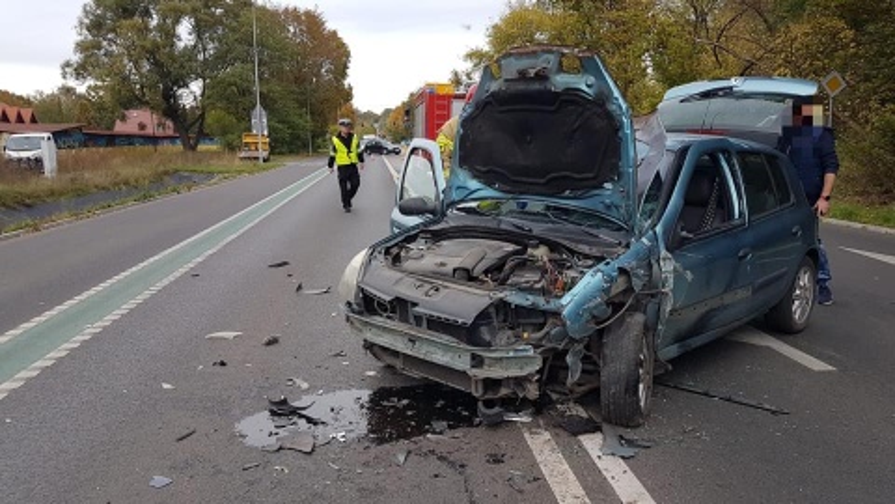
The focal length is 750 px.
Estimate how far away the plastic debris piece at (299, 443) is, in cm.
402.3
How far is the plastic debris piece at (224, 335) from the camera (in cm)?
621.1
